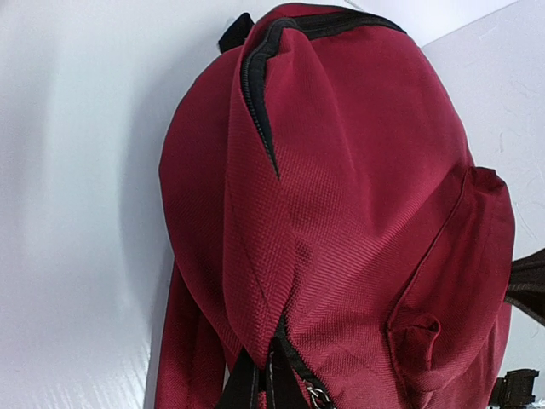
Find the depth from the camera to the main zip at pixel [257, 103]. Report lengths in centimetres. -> 11.5 centimeters
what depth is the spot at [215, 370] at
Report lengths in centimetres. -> 13.3 centimeters
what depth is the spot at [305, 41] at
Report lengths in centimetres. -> 15.7 centimeters
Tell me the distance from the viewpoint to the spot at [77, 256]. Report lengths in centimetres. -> 12.6 centimeters
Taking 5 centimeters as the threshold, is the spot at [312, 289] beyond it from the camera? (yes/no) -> Yes
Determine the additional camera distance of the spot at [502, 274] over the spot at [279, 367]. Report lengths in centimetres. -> 8.4 centimeters
